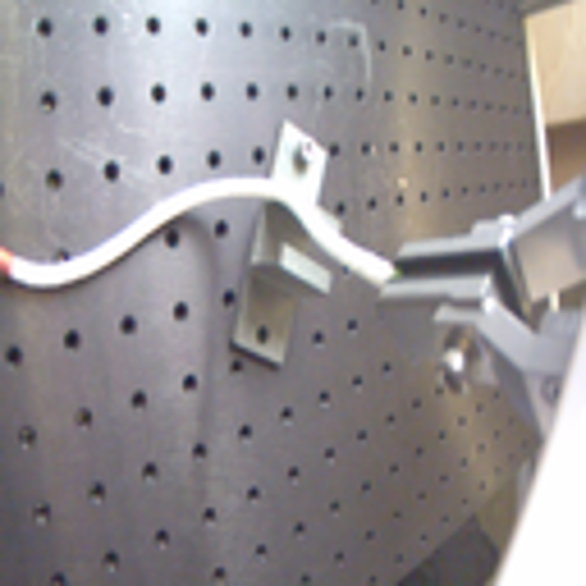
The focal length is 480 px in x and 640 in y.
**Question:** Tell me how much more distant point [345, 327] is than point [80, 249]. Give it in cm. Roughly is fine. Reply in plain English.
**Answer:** It's 8 cm farther away.

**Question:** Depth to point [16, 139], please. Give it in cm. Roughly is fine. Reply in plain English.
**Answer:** It's roughly 16 cm from the lens.

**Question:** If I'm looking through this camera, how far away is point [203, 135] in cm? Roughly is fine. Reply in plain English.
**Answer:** Approximately 21 cm.

